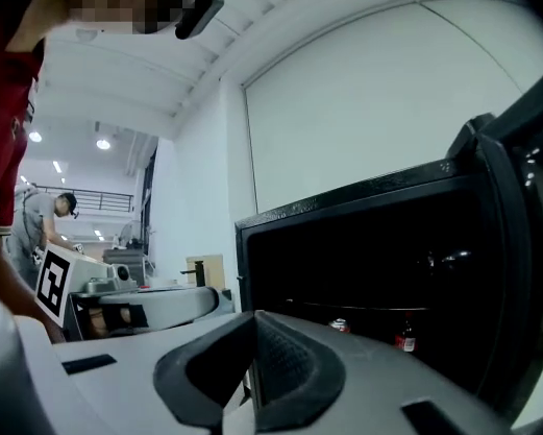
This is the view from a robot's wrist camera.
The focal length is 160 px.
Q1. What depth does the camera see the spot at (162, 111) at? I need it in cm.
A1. 168.3 cm

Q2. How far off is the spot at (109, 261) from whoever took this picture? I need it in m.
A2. 1.210 m

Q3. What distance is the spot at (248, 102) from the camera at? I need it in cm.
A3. 132.4 cm

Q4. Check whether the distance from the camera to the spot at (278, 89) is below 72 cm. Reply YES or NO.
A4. NO

